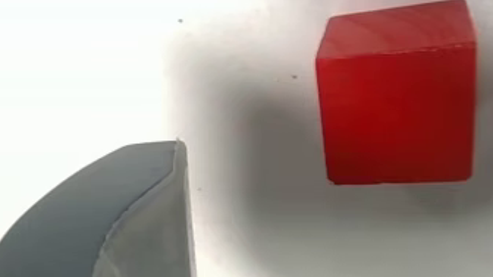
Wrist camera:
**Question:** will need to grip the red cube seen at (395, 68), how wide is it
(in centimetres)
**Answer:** approx. 3.9 centimetres

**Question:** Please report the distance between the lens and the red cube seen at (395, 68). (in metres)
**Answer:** approx. 0.149 metres

